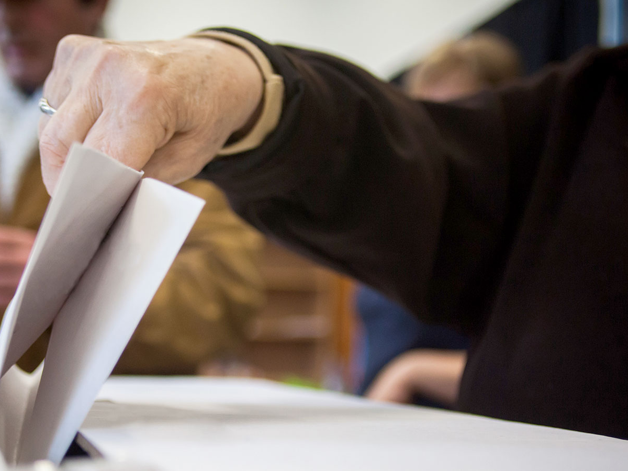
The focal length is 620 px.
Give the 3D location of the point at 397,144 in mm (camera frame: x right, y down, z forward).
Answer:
(69, -76, 533)

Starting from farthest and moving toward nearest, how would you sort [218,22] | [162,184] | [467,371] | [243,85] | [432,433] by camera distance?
[218,22] → [467,371] → [243,85] → [432,433] → [162,184]

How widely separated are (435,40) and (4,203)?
8.74 feet

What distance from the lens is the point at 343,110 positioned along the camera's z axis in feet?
1.60

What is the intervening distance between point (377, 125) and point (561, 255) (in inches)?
7.7

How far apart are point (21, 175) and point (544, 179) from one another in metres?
0.82

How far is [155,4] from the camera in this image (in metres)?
3.10

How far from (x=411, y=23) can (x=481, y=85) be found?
2220 mm

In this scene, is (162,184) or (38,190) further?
(38,190)

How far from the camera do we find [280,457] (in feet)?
0.72

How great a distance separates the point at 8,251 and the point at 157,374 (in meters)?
0.31

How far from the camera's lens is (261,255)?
3743 millimetres

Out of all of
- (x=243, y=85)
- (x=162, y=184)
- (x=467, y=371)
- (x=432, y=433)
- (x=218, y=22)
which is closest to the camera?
(x=162, y=184)

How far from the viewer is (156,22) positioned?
3088 mm

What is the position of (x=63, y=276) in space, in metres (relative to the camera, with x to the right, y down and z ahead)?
(-0.12, 0.02, 0.28)

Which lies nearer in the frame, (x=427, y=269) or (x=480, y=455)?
(x=480, y=455)

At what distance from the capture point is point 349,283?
12.0 feet

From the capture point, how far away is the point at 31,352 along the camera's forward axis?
1.88ft

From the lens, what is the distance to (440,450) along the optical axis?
0.26 m

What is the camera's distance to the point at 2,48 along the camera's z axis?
3.28 feet

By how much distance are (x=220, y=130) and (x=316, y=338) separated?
134 inches

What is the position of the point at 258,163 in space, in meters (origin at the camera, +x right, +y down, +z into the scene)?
(-0.04, -0.05, 0.44)

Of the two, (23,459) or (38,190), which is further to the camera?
(38,190)
